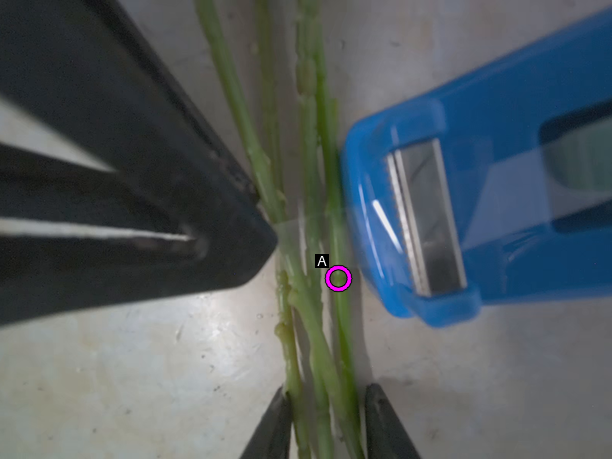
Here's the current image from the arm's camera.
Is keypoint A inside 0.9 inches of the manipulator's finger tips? no
